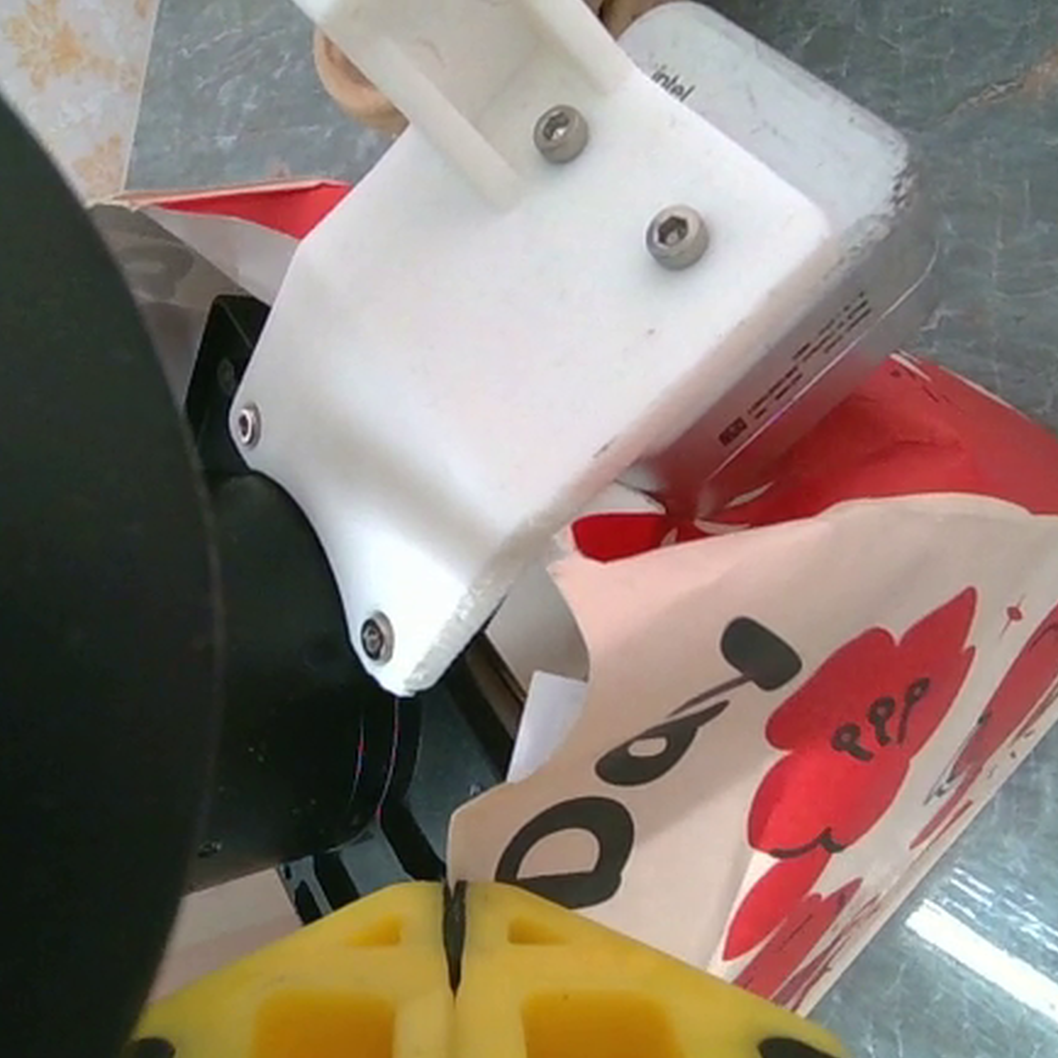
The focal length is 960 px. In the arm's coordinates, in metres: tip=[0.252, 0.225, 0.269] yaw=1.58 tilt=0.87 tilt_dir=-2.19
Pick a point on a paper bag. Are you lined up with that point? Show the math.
Paper bag: pixel (832, 664)
Going straight down, the gripper lands at: (635, 864)
Error right in the picture: about 0.013 m
Error up in the picture: about 0.024 m
Picture right, in the arm's axes = (cos(yaw), sin(yaw)) = (cos(1.58), sin(1.58)) = (-0.009, 1.000)
Picture up, in the arm's axes = (-sin(yaw), cos(yaw)) = (-1.000, -0.009)
Move = error right * picture right + error up * picture up = 0.013 * (-0.009, 1.000) + 0.024 * (-1.000, -0.009) = (-0.024, 0.013) m
Target = tip + move = (0.252, 0.225) + (-0.024, 0.013) = (0.228, 0.238) m
Distance to move = sqrt((-0.024)^2 + 0.013^2) = 0.027 m
Lined up (within 0.02 m)? 0.027 >= 0.02, so no
